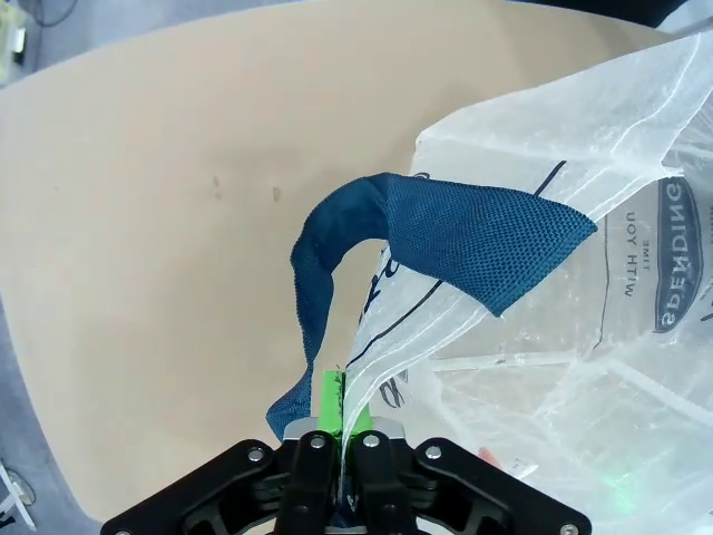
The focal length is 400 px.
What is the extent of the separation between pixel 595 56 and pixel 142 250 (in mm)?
528

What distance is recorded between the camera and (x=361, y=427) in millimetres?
114

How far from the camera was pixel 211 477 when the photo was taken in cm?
8.8

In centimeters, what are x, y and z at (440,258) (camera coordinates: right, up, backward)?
(2.3, 0.9, -12.0)

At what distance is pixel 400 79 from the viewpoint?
344 millimetres

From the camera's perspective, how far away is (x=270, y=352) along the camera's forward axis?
0.40 meters

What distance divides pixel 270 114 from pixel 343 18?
0.12m

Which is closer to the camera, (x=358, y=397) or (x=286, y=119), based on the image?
(x=358, y=397)

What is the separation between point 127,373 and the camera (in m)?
0.39

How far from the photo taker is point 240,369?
39.6 centimetres

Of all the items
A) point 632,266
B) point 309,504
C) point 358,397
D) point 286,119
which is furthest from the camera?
point 286,119

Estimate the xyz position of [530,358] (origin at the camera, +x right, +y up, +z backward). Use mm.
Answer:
(140, -59, -316)

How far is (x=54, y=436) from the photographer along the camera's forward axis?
401 millimetres

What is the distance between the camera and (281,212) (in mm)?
366

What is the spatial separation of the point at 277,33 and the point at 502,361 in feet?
1.19

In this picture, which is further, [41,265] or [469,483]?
[41,265]

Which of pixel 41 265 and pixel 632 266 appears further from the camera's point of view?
pixel 41 265

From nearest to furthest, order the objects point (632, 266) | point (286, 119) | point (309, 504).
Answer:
point (309, 504) → point (632, 266) → point (286, 119)

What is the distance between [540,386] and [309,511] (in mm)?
281

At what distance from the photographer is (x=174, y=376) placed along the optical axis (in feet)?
1.29

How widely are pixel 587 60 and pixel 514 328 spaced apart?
307mm

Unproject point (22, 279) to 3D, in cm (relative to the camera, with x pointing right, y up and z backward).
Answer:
(-40.5, 1.1, -35.5)

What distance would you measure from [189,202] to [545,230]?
0.34 meters
